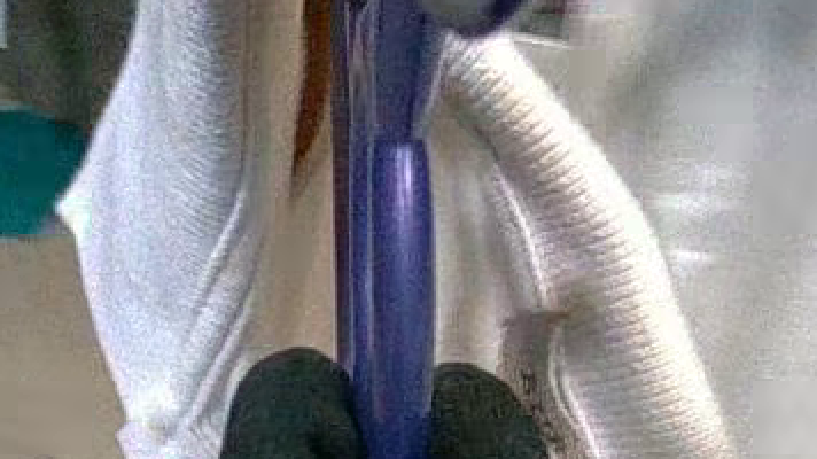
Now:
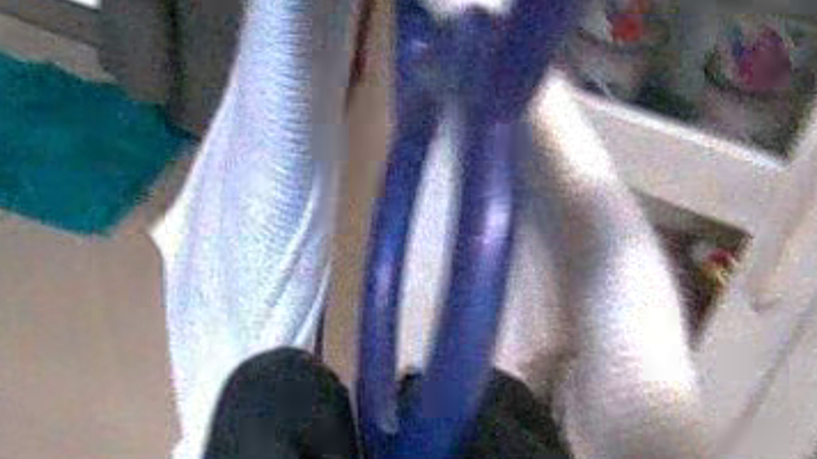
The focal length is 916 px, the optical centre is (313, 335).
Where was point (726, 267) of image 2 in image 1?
hidden
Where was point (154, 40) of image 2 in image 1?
[58, 59]
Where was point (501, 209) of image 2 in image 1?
moved
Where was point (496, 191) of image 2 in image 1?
moved
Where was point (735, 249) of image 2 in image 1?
hidden
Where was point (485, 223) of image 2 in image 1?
moved
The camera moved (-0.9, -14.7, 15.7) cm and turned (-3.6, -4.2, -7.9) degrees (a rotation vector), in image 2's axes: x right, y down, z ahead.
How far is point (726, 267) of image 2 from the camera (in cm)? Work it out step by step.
In image 1: hidden, so can't triangulate
Depth ≈ 70.9 cm
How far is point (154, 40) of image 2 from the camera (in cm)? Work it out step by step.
In image 1: (58, 59)
Lens distortion: small
Corrected for the turn = (58, 59) rotated by (3.6, 4.2, 7.9) degrees = (168, -28)
Disparity in y = -28 − 40 = -68 px
Pixels from centre = -28 − 335 = -363 px
Depth = (focal length × move down − pixels from centre × move ahead) / disparity = (916 × (-14.7) − (-363) × 15.7) / (-68) = (-13465.2 − (-5699.1)) / (-68) = -7766.1 / (-68) = 114.2 cm
